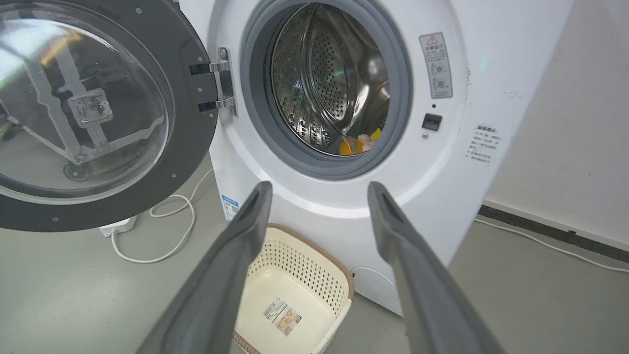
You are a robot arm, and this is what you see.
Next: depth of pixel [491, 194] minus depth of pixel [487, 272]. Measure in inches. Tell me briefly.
5.6 inches, approximately.
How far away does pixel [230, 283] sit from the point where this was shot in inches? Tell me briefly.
Looks like 2.7 inches.
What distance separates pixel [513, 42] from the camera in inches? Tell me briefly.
Close to 9.5 inches.
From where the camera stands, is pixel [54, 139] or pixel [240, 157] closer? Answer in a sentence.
Pixel [54, 139] is closest.
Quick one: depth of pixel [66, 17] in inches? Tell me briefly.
11.6 inches.
